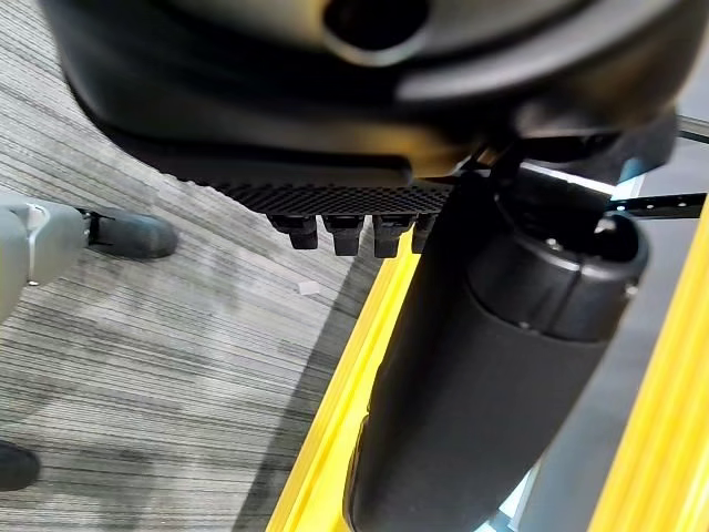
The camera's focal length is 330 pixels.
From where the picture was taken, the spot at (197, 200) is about 57 cm away.
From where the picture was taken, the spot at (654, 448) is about 27 cm away.
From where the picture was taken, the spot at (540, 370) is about 6 cm away.
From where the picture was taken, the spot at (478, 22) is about 4 cm away.
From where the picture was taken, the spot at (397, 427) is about 9 cm away.
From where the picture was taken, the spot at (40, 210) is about 31 cm away.
